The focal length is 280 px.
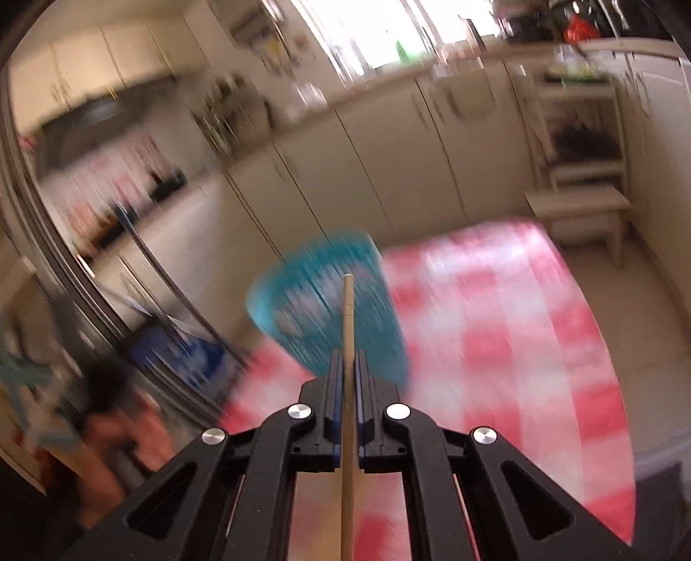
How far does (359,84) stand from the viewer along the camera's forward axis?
925 mm

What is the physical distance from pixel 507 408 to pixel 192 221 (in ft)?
4.708

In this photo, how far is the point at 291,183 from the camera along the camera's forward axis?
1.345 meters

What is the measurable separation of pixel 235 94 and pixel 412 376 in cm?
197.9

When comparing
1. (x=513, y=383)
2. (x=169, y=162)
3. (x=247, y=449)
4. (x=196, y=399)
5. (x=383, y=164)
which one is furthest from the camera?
(x=169, y=162)

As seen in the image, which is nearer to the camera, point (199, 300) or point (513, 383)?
point (513, 383)

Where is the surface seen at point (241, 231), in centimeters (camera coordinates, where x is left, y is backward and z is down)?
(60.3, -150.5, -28.6)

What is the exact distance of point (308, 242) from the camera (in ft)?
5.180

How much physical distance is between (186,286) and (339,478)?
1.202 meters

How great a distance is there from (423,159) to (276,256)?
1.084 metres

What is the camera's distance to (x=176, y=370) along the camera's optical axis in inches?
27.98

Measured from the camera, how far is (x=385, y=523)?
168 millimetres

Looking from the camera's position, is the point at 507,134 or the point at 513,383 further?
the point at 507,134

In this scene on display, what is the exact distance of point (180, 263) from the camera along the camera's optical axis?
1.139 m

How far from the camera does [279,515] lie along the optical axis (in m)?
0.041

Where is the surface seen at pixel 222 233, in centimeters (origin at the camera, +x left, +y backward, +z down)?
(66.9, -137.9, -25.7)

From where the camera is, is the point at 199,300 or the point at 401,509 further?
the point at 199,300

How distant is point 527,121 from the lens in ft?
2.533

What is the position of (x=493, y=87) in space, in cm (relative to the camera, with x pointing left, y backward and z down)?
(-55.7, -74.8, -74.7)

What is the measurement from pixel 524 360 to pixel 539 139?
39.07 inches

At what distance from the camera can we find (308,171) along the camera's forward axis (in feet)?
4.173

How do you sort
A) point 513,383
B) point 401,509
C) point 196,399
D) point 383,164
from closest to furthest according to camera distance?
point 401,509 < point 513,383 < point 196,399 < point 383,164

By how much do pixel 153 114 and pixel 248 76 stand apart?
2.610 ft
